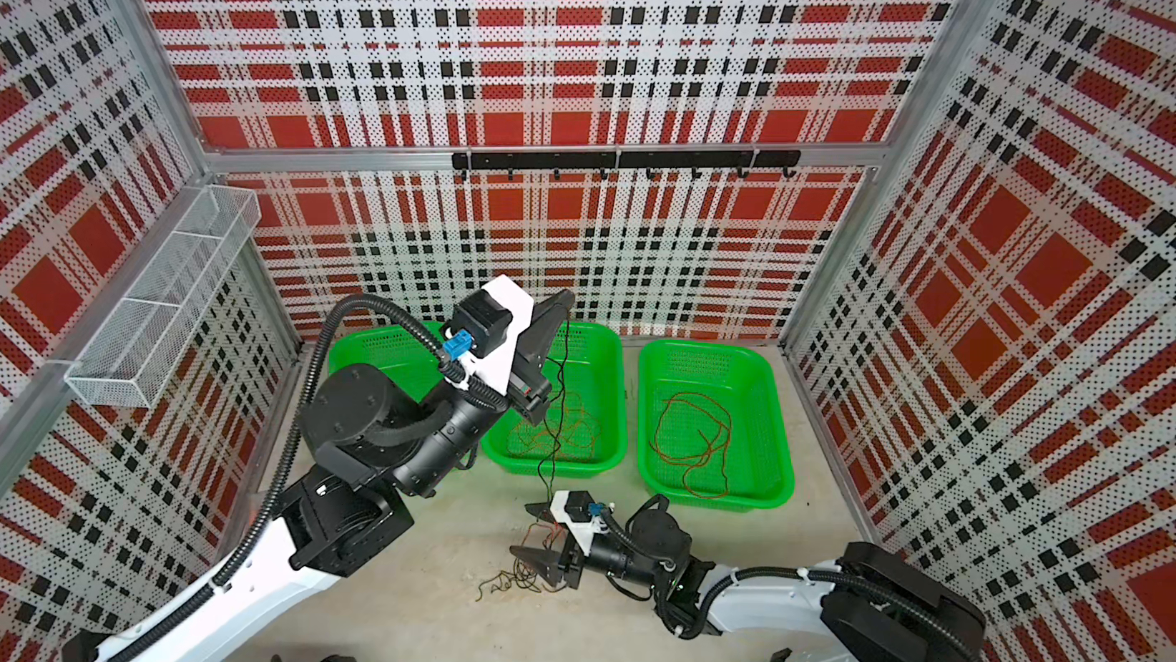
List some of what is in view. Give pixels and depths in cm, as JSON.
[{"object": "black hook rail", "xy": [511, 163], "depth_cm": 89.7}]
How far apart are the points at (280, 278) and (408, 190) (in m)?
0.361
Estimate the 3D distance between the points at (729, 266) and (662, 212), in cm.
21.6
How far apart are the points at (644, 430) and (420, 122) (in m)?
0.662
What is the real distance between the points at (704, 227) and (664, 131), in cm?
23.3
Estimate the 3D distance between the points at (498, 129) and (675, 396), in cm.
62.6
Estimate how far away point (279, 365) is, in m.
1.237
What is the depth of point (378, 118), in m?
0.877
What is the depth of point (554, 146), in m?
0.919
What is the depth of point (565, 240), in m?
1.085
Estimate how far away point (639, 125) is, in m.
0.889
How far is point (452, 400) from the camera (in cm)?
40.3
